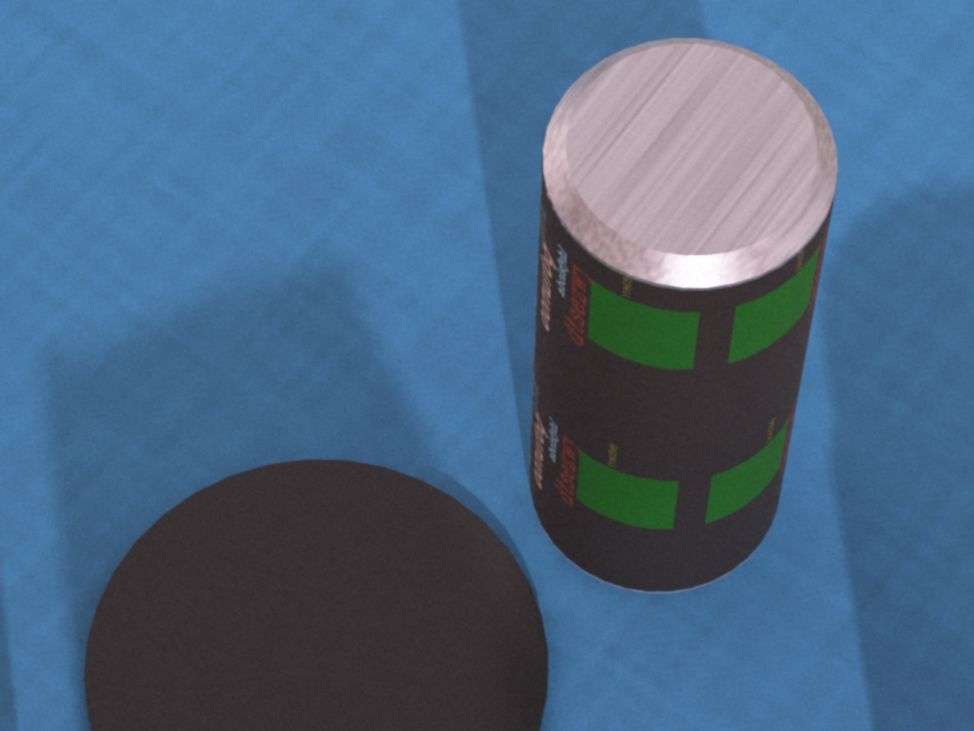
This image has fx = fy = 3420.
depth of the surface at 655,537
I'd say 68.8 centimeters.
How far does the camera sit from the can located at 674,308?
60.8 centimeters from the camera.
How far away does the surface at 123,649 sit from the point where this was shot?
About 70.4 centimeters from the camera.
